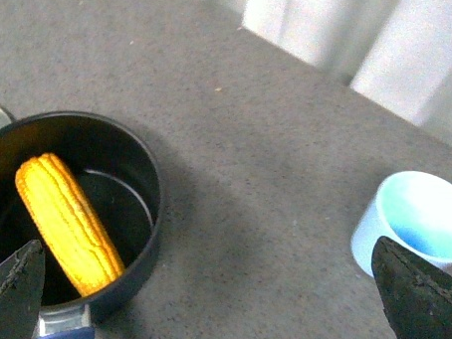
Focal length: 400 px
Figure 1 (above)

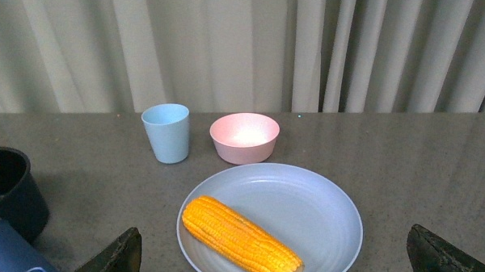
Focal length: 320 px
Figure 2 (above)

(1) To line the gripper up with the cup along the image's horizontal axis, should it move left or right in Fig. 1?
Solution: right
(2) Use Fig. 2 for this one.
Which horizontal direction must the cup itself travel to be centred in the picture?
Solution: right
